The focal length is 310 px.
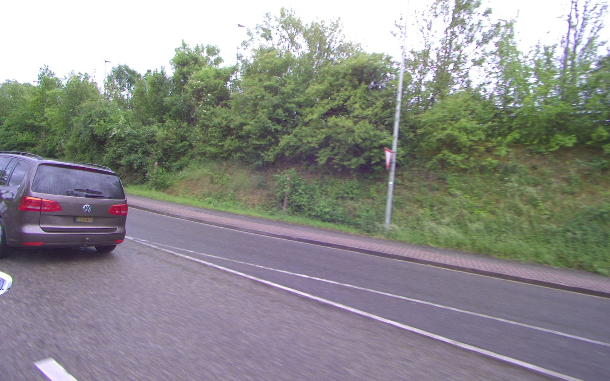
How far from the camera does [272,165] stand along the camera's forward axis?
17.0 meters

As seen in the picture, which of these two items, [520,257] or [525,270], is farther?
[520,257]

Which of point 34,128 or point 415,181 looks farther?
point 34,128

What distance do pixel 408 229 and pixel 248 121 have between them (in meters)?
9.75

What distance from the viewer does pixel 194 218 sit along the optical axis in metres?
11.8

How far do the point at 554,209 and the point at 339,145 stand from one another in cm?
890

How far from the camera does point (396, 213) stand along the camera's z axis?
41.7 ft

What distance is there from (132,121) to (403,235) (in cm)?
1981

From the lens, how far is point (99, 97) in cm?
2371

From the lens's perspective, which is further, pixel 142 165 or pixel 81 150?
pixel 81 150

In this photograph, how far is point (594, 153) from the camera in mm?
11645

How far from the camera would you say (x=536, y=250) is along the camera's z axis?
10.3 m

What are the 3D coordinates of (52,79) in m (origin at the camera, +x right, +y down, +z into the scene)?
(-24.75, -11.25, 30.54)

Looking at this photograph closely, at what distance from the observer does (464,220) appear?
11798 mm

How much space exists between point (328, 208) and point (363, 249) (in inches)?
186

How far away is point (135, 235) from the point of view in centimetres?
536

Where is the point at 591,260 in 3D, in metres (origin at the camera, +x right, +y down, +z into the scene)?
(8.49, 1.77, 9.35)

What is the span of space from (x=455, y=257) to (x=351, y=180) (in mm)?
6181

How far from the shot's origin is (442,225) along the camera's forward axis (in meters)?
11.6

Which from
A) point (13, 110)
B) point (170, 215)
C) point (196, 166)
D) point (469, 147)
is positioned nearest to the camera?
point (170, 215)

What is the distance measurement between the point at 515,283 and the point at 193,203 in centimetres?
1430

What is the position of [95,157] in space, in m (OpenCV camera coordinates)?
(-16.23, -3.06, 24.10)

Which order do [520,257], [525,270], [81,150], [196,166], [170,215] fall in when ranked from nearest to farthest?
[525,270] < [520,257] < [170,215] < [196,166] < [81,150]
